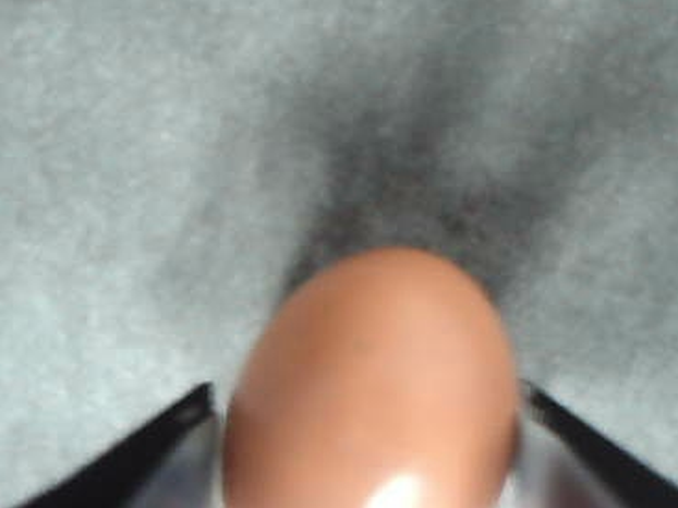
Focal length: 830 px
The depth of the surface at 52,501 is 9 cm.
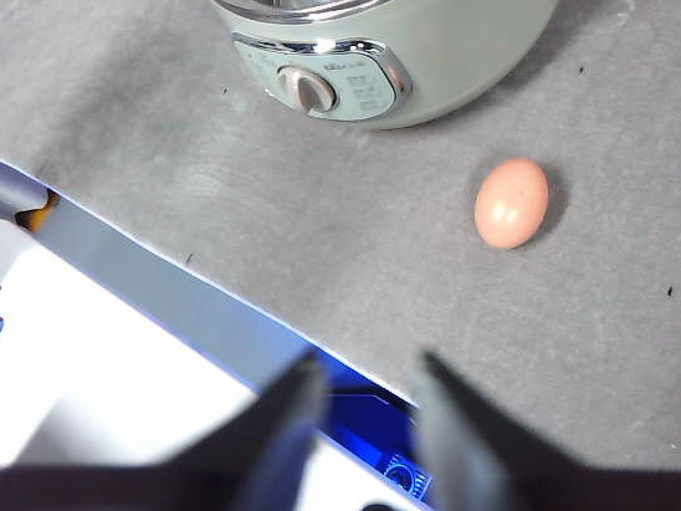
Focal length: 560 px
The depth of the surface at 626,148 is 36 cm.
